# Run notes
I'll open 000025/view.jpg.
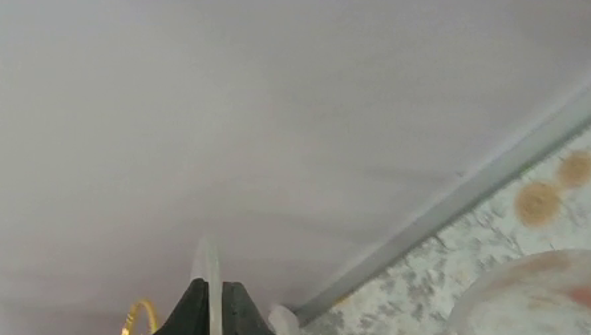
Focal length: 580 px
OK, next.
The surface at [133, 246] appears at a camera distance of 55.3 centimetres.
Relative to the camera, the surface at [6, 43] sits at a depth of 34.2 centimetres.
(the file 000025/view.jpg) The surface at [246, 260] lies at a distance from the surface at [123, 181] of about 19.7 centimetres.
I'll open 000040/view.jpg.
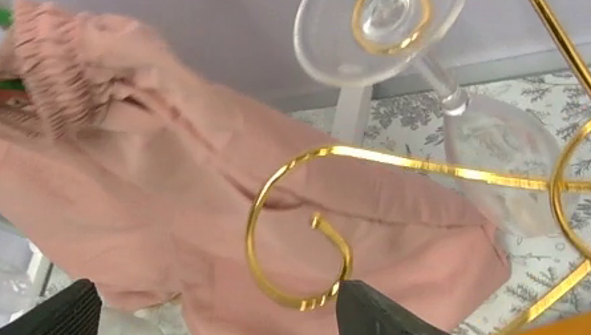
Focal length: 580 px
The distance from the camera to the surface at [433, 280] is 48.6 centimetres.
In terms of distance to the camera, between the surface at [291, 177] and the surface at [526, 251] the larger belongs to the surface at [526, 251].
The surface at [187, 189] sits 35.9 centimetres from the camera.
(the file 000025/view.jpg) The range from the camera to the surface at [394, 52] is 42.3 centimetres.
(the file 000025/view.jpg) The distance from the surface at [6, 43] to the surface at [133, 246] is 26.3 centimetres.
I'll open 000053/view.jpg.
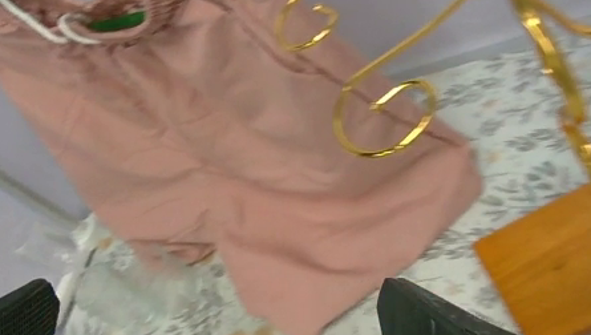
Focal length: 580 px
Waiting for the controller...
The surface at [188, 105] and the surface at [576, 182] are 37.8 centimetres apart.
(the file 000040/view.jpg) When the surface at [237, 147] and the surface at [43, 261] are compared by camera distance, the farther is the surface at [43, 261].
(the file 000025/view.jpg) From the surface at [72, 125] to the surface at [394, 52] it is 23.6 centimetres.
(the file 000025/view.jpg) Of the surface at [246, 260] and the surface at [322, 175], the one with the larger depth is the surface at [246, 260].
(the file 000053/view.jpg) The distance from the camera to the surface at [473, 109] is 69.6 centimetres.
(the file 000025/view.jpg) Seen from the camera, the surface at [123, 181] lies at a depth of 47.0 centimetres.
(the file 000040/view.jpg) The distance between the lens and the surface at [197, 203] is 37.7 centimetres.
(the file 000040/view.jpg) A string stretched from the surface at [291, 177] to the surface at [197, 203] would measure 9.6 centimetres.
